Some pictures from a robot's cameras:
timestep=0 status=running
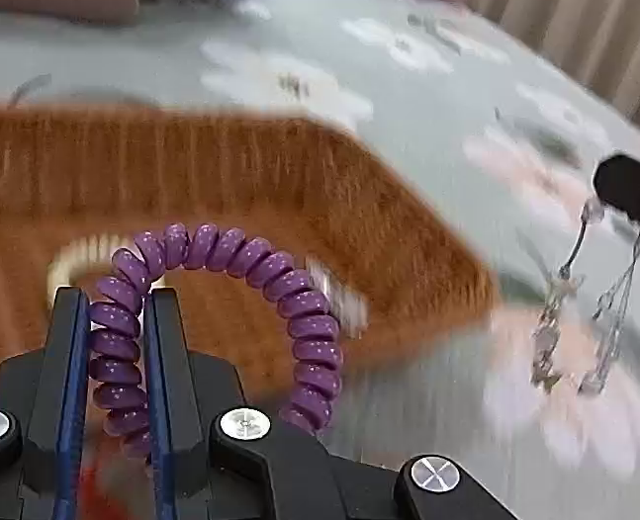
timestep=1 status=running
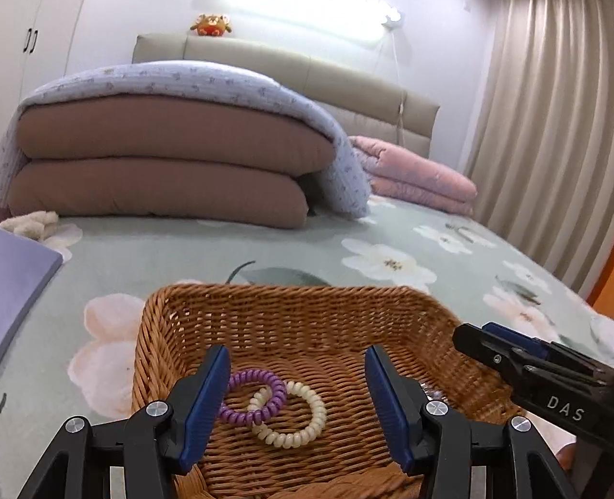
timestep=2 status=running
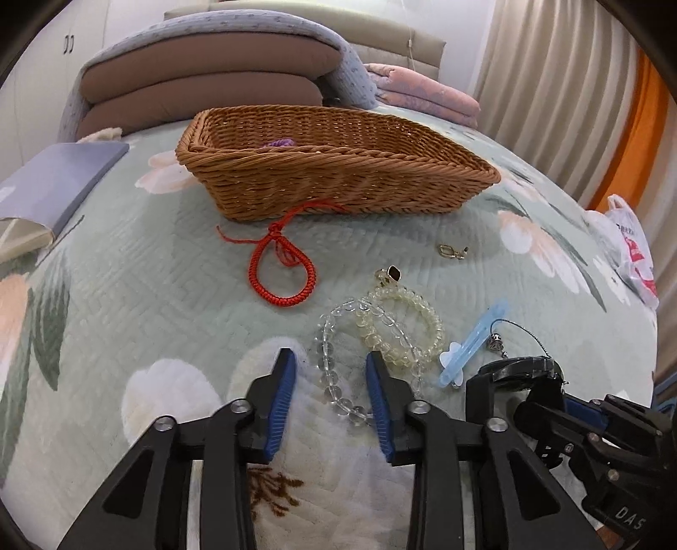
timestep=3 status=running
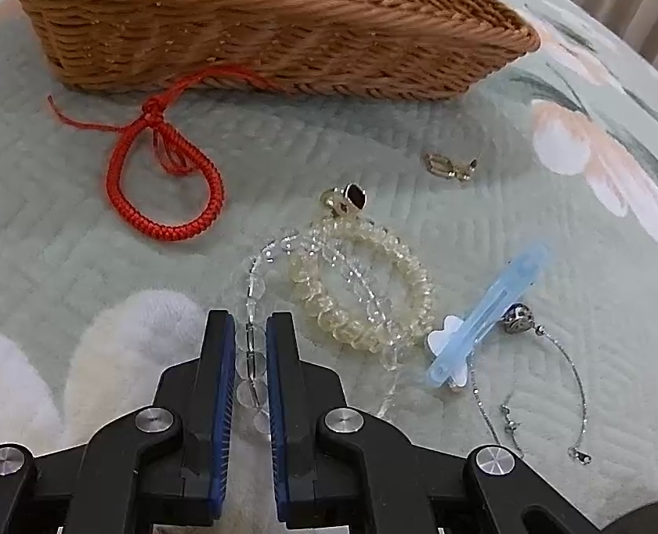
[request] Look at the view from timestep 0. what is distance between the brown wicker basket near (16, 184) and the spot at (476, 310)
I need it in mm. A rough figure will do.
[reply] 253 millimetres
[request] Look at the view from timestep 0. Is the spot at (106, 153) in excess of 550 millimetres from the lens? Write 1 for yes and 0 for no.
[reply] 0
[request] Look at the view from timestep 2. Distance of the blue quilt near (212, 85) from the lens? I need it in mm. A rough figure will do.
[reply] 390 millimetres
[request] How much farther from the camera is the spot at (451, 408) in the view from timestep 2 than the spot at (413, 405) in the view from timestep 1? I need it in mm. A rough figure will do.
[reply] 40 millimetres
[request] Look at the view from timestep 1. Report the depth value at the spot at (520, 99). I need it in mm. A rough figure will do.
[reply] 1459 millimetres
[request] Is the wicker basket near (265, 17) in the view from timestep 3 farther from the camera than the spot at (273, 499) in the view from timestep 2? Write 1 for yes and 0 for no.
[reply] 1
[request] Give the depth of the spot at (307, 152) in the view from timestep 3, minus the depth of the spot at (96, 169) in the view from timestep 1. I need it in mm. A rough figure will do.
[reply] -212 millimetres
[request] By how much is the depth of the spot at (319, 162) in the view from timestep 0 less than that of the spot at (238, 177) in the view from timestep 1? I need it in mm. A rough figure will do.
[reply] 109 millimetres
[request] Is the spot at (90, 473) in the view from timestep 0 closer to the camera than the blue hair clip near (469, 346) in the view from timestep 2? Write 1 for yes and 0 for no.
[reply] 0
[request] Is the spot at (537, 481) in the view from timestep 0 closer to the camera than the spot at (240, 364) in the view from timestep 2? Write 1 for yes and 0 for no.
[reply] 0
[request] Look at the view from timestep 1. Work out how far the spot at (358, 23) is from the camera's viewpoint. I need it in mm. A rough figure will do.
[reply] 1514 millimetres
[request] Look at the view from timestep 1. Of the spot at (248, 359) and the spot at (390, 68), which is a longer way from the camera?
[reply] the spot at (390, 68)
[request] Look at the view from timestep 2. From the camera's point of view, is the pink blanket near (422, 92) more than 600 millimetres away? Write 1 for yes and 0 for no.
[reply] 1
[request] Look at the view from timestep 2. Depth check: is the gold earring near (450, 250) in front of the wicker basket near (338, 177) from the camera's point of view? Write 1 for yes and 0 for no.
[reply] 0
